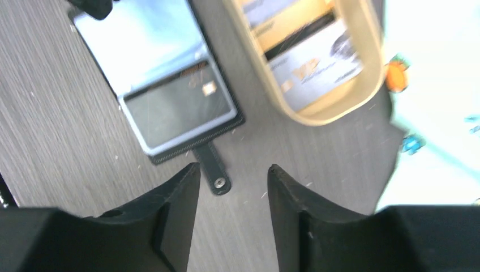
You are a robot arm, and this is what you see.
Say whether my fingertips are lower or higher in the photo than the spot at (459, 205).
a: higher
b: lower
a
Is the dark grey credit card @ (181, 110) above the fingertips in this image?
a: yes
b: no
a
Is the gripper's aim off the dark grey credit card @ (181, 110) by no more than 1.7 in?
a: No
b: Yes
a
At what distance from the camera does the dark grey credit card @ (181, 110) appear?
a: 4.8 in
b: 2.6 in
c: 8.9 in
c
